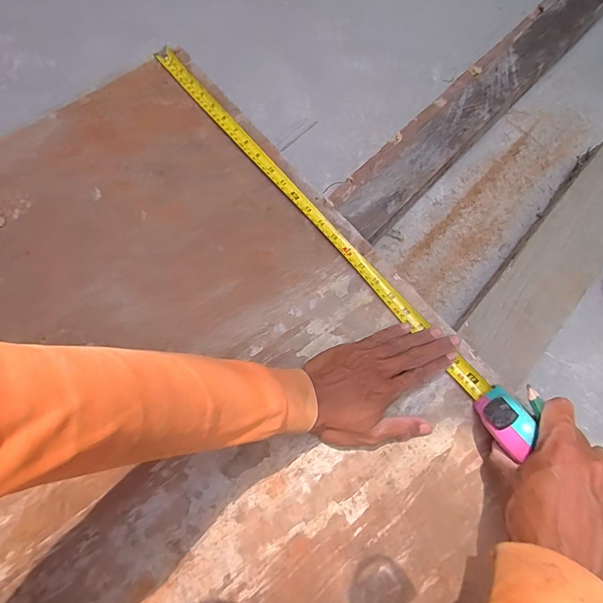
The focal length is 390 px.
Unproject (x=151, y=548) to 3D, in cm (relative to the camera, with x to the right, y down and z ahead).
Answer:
(-14.2, 23.5, 36.7)

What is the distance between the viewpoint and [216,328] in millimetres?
434

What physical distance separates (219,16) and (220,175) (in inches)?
15.20

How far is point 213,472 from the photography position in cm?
38.8

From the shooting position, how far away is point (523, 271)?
18.43 inches

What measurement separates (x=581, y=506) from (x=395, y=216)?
0.35 metres

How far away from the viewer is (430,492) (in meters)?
0.39

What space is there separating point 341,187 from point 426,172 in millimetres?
119

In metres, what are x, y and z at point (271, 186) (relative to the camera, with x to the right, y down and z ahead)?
(-0.038, -0.146, 0.491)

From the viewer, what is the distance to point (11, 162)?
1.595ft

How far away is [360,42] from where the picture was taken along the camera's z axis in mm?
651

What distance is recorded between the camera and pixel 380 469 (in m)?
0.39

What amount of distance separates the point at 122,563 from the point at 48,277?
314 mm

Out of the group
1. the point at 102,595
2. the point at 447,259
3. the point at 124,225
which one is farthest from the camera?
the point at 447,259

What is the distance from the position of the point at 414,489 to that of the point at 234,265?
12.16 inches

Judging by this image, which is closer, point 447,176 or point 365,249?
point 365,249

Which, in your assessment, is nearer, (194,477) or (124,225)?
(194,477)

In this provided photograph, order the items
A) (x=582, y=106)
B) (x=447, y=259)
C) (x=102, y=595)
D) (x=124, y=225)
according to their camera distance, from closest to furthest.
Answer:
(x=102, y=595)
(x=124, y=225)
(x=447, y=259)
(x=582, y=106)

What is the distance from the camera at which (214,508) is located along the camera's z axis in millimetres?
378

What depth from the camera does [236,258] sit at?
0.46 metres

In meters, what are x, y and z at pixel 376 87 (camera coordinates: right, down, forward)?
(0.121, -0.347, 0.627)

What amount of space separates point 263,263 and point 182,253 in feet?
0.32
